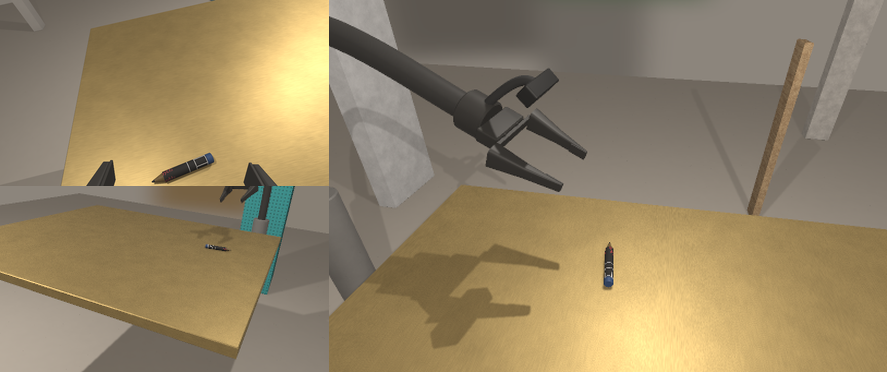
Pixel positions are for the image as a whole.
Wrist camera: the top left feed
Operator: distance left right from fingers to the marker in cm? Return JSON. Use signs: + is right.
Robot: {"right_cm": 2.1}
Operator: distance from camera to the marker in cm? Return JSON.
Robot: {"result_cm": 28.1}
